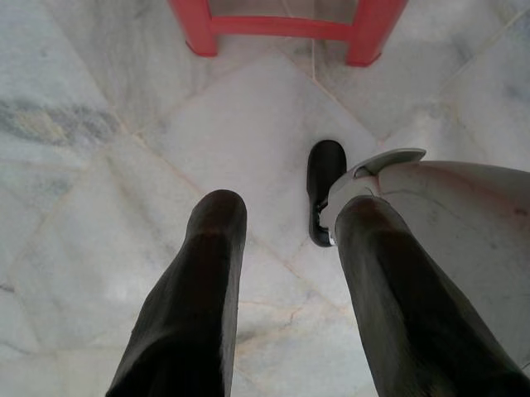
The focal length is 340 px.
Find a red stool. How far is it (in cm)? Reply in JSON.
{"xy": [376, 16], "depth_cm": 42.3}
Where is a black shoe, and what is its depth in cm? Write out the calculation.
Pixel: (326, 165)
Endpoints: (318, 245), (330, 141)
Size in the image = √((330 − 318)² + (245 − 141)²) = 105 px
True size ≈ 19.5 cm
Distance = focal length × true size ÷ size in the image = 340 × 19.5 ÷ 105 = 63.1 cm
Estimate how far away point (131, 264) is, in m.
0.69
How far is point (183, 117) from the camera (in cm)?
63.7
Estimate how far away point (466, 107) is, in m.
0.61
